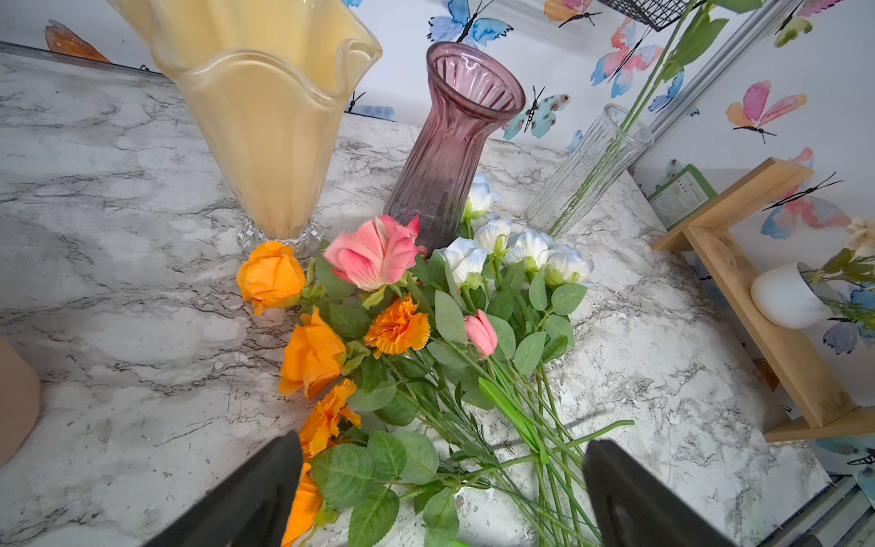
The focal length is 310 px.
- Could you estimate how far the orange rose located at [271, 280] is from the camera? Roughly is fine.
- 29cm
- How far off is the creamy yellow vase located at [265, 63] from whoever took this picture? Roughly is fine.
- 17cm
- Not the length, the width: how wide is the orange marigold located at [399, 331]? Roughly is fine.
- 5cm
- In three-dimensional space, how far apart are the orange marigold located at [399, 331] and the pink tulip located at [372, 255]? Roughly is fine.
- 7cm
